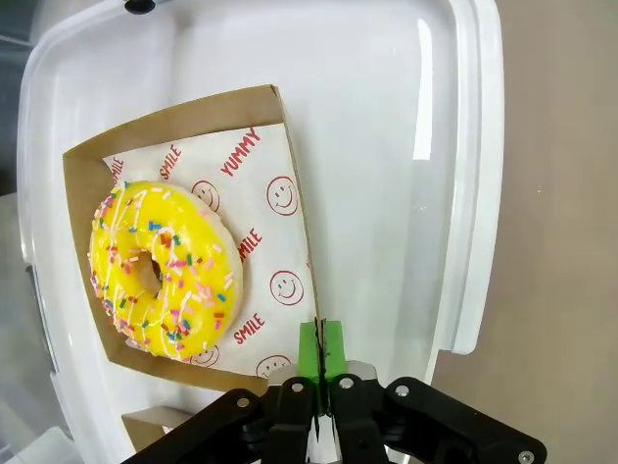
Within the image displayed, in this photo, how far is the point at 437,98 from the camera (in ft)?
0.438

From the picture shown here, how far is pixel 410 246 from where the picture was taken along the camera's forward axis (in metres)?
0.150

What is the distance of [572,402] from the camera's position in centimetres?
14.6

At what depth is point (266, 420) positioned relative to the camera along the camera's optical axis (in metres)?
0.091

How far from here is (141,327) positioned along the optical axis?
6.19 inches

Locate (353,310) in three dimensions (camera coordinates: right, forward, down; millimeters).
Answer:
(21, 163, 37)

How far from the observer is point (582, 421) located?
5.73 inches

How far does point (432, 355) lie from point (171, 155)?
0.499 ft

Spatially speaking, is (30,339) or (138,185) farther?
(30,339)

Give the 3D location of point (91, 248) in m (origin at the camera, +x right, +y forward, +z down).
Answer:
(-0.113, 0.160, 0.008)

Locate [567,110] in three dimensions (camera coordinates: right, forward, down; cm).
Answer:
(12.0, 12.7, -5.7)

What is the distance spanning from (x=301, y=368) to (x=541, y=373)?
134 mm

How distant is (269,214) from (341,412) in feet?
0.299

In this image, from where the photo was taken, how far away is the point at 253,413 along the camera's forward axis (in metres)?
0.091

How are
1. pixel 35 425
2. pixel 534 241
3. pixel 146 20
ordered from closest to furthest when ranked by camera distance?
pixel 534 241, pixel 146 20, pixel 35 425

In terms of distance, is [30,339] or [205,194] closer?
[205,194]

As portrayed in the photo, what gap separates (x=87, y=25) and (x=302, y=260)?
19.7 cm

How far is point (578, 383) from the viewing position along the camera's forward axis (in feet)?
0.473

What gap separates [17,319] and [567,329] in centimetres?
37.1

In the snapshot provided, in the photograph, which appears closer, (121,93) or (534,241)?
(534,241)

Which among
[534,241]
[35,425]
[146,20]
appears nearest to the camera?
[534,241]

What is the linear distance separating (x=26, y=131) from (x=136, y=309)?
0.566ft

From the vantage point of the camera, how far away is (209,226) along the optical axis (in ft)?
0.472
